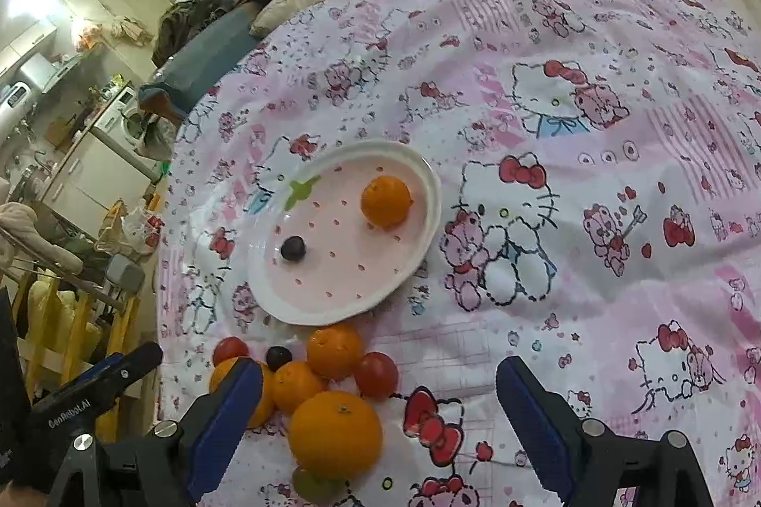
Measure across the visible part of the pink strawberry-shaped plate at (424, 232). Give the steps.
True size: about 19.7 cm
Edge pixels: (265, 310), (422, 156)
Apparent size = sqrt((422 - 265)^2 + (310 - 156)^2) = 220 px
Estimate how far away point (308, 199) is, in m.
0.348
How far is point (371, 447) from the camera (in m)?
0.186
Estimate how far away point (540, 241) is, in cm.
21.2
